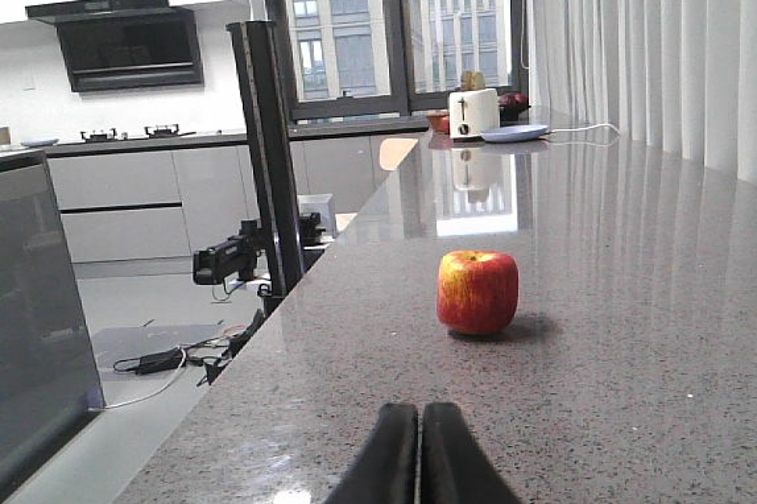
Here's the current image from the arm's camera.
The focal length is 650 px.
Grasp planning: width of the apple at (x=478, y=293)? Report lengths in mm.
64 mm
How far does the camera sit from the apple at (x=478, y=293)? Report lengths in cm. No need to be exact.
I'd say 50 cm.
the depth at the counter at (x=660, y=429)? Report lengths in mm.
Maybe 374 mm.
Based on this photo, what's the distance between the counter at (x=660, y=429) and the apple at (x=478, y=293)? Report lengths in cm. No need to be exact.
Just about 18 cm.
